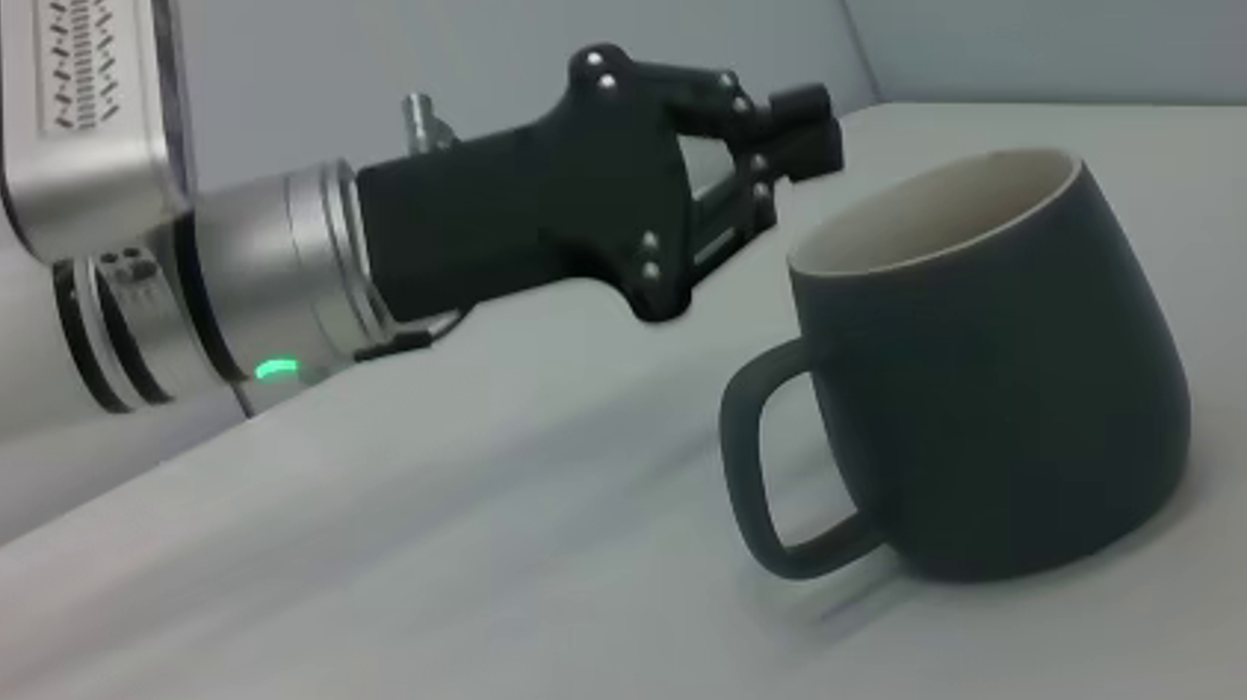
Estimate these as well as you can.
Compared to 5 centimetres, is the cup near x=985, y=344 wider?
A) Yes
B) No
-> A
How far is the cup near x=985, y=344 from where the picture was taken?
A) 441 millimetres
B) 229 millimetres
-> A
